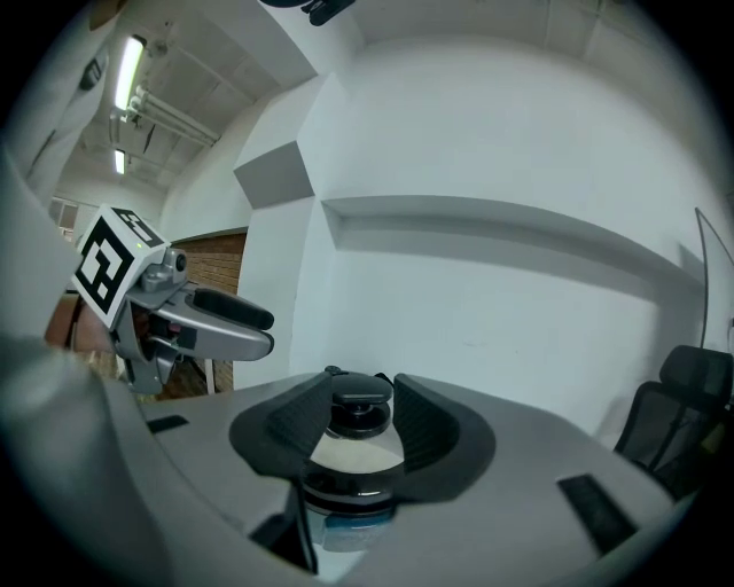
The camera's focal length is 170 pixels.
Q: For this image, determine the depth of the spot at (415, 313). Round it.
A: 24 inches
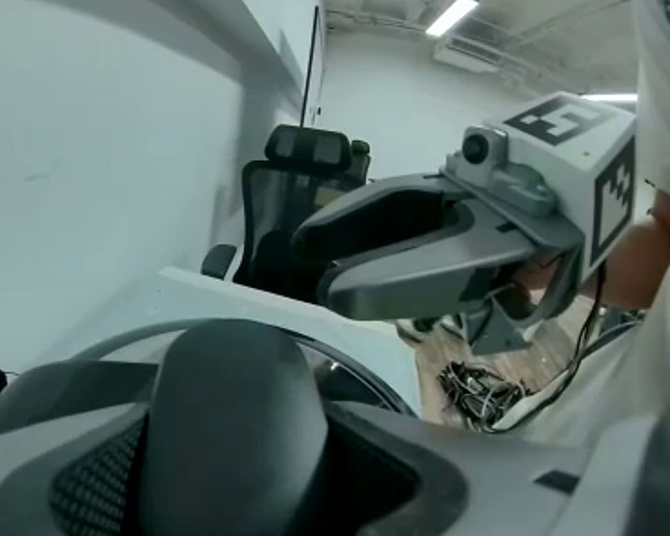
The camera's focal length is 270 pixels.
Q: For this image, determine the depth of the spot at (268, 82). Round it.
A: 62 inches
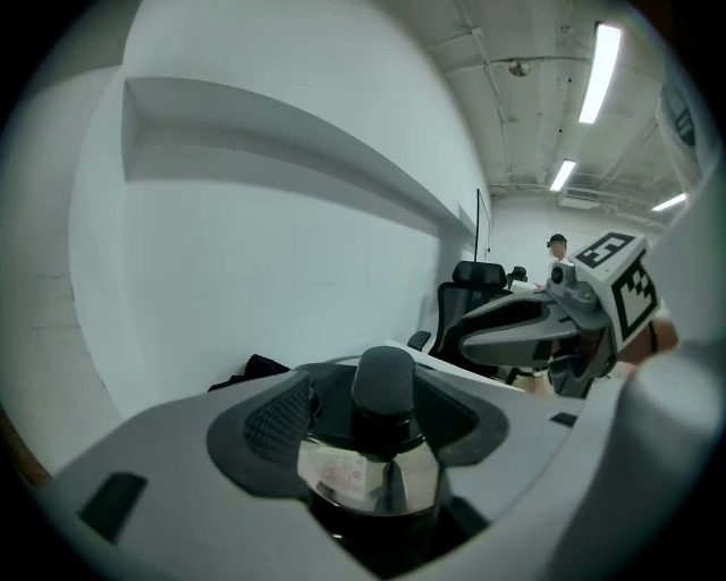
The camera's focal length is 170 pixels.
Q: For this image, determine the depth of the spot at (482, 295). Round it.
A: 39 inches
